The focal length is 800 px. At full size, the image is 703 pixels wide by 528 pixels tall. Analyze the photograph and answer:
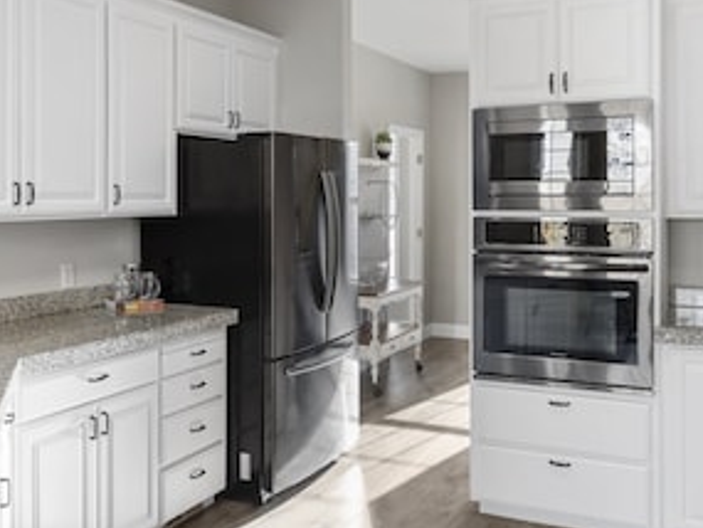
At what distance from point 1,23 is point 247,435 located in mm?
2036

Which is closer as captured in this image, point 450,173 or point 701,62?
point 701,62

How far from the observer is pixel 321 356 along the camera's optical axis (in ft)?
13.2

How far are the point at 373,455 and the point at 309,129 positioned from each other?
1913 mm

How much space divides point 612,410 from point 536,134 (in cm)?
123

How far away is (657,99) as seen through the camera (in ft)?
10.7

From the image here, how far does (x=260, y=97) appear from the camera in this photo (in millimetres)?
4470

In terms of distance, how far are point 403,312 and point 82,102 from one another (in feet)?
14.8

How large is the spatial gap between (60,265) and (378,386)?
3.13 meters

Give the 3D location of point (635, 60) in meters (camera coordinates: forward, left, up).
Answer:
(3.29, -1.19, 0.85)

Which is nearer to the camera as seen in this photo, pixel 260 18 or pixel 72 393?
pixel 72 393

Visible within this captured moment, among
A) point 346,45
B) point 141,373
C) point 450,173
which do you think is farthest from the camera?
point 450,173

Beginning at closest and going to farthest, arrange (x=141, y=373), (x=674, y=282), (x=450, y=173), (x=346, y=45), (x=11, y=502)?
(x=11, y=502) → (x=141, y=373) → (x=674, y=282) → (x=346, y=45) → (x=450, y=173)

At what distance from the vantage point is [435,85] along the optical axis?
8.34 metres

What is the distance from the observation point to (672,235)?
3.73 m

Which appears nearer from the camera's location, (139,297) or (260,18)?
(139,297)

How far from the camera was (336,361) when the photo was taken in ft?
13.7

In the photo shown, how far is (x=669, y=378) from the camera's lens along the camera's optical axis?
3195 mm

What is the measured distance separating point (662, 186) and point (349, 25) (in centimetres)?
211

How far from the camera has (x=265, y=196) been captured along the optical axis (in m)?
3.64

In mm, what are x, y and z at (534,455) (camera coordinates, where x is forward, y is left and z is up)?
(3468, -800, -832)

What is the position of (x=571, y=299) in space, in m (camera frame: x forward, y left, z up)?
(3.40, -0.95, -0.15)

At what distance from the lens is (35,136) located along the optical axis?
3.10m
